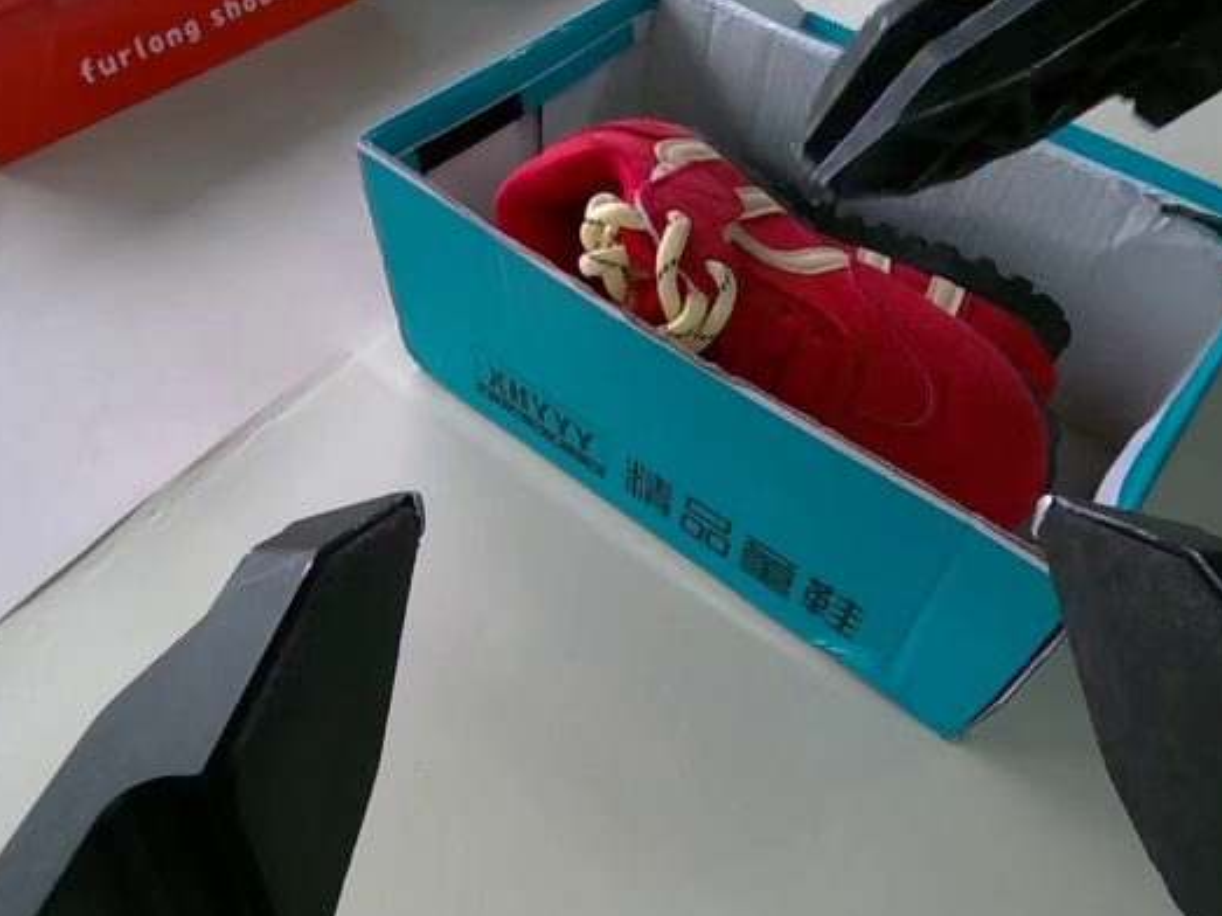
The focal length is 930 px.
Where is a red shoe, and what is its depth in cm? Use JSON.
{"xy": [877, 349], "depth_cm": 23.0}
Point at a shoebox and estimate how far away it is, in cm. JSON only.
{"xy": [45, 22], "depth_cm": 37.2}
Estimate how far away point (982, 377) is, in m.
0.228
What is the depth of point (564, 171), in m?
0.255
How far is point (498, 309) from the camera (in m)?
0.259
